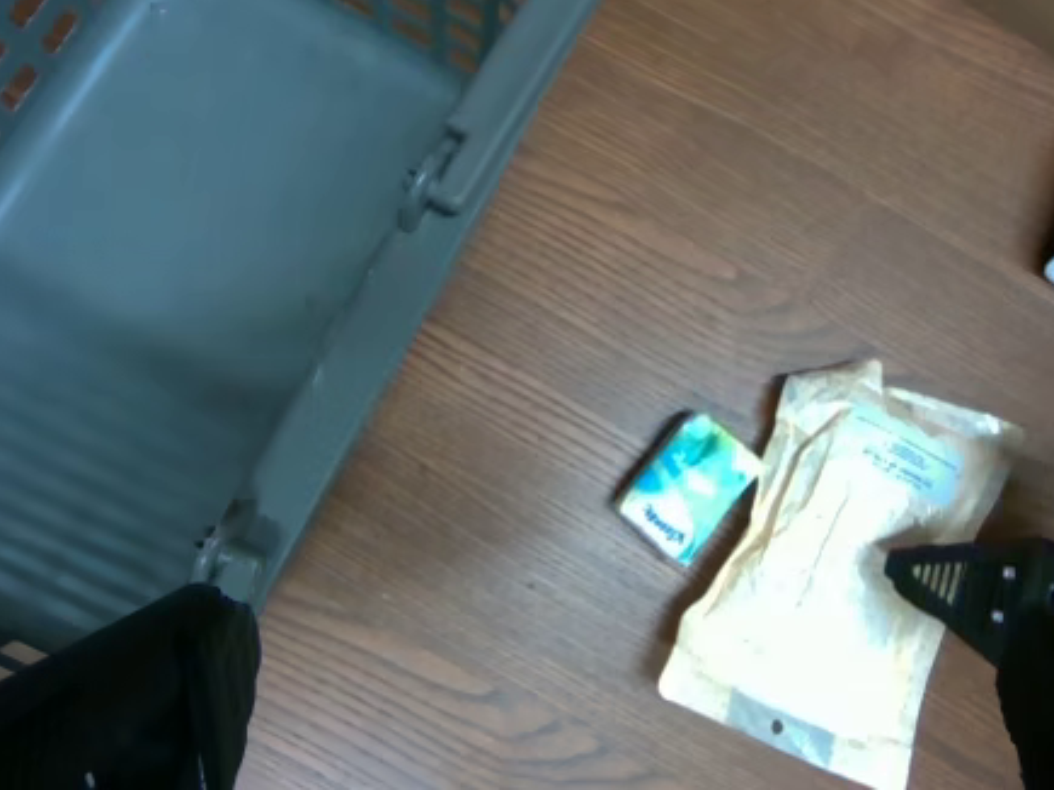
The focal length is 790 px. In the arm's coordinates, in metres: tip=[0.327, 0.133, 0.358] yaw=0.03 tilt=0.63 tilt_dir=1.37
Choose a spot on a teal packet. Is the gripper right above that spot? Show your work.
Teal packet: pixel (699, 473)
Going straight down, the gripper lands at: (508, 510)
Error right in the image ~ 0.104 m
Error up in the image ~ 0.022 m
Image right, in the arm's axes = (cos(yaw), sin(yaw)) = (cos(0.03), sin(0.03)) = (1.000, 0.030)
Image up, in the arm's axes = (-sin(yaw), cos(yaw)) = (-0.030, 1.000)
Move = error right * image right + error up * image up = 0.104 * (1.000, 0.030) + 0.022 * (-0.030, 1.000) = (0.103, 0.025) m
Target = tip + move = (0.327, 0.133) + (0.103, 0.025) = (0.430, 0.158) m
Length of the move = sqrt(0.103**2 + 0.025**2) = 0.106 m
Lined up (within 0.02 m)? 0.106 >= 0.02, so no
